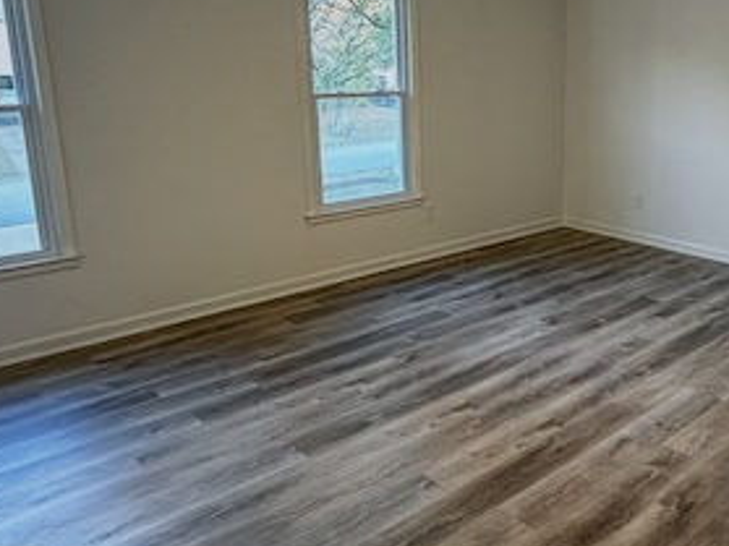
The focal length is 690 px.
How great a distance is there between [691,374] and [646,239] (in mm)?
2528

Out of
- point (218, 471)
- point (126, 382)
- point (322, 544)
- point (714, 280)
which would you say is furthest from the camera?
point (714, 280)

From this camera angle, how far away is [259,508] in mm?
2675

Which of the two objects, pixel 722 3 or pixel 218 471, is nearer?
pixel 218 471

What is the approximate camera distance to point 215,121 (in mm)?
4415

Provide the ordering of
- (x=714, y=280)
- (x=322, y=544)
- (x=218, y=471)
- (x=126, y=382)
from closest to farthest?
(x=322, y=544) < (x=218, y=471) < (x=126, y=382) < (x=714, y=280)

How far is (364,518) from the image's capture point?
2.54 m

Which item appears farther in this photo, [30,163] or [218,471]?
[30,163]

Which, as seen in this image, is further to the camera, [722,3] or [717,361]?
[722,3]

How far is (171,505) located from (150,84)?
2.41 meters

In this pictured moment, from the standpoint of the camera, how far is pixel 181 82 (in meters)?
4.25

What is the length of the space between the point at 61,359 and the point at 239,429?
1.39 meters

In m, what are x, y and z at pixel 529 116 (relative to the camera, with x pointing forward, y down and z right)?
(5.71, -1.37, 1.45)

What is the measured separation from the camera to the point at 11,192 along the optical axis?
4.01m

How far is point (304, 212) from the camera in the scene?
488 cm

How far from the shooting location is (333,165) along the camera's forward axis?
4.97 meters

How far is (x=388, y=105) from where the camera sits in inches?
199

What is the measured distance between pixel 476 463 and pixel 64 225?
2.63 m

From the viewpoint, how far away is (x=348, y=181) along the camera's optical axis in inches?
199

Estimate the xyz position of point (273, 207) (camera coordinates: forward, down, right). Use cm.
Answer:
(476, -45, -54)

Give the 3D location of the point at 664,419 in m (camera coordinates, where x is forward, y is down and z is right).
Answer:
(2.89, 0.65, 1.34)

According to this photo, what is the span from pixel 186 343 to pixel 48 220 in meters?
0.96

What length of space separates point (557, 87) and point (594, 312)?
8.41 ft
